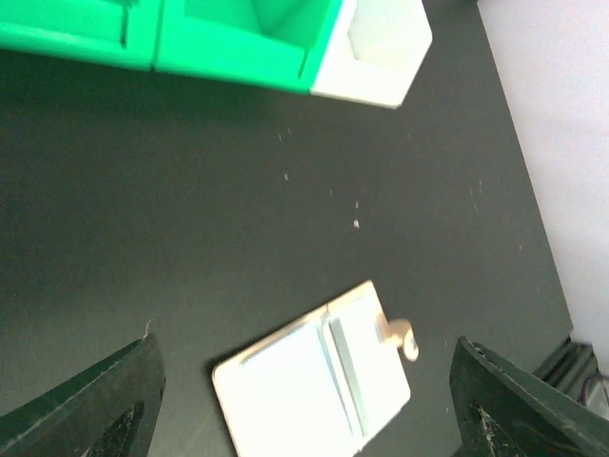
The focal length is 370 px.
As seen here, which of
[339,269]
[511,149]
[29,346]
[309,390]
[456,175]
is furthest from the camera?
[511,149]

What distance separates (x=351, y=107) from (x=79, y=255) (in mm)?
270

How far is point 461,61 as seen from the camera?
57.4cm

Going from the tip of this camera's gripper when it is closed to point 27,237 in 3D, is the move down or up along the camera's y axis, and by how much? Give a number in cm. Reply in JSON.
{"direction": "up", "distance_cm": 3.0}

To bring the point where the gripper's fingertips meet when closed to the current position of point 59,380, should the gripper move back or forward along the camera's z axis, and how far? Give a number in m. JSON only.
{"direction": "forward", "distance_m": 0.072}

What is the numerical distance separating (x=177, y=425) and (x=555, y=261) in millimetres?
744

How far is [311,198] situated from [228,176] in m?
0.07

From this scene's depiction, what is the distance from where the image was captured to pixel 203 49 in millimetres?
212

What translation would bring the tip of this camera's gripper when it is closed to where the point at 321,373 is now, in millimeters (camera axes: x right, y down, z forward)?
(10, 64, 158)

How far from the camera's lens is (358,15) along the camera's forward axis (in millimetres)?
368

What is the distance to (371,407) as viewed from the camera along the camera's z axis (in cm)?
27.9

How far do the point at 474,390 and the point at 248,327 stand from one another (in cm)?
17.2

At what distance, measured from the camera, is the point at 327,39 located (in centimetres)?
26.0

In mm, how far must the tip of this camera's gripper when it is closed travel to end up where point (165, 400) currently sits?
135

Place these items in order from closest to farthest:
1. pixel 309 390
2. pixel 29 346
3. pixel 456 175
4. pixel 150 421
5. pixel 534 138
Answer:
pixel 150 421 < pixel 29 346 < pixel 309 390 < pixel 456 175 < pixel 534 138

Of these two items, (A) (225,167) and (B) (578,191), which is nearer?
(A) (225,167)

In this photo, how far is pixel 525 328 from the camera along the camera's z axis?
0.50 metres

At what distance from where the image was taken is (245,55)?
0.23 metres

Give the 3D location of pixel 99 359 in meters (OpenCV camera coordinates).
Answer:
(-0.100, 0.062, 0.179)

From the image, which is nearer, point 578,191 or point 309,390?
point 309,390

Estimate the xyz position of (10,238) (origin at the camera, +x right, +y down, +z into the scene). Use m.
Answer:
(-0.135, 0.003, 0.168)

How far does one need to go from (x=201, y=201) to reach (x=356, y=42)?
249 millimetres

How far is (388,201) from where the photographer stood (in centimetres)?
36.3

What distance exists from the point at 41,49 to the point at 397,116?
1.086 feet

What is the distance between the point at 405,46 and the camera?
33.9cm

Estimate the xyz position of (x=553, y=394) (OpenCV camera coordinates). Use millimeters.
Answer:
(43, 29, 64)
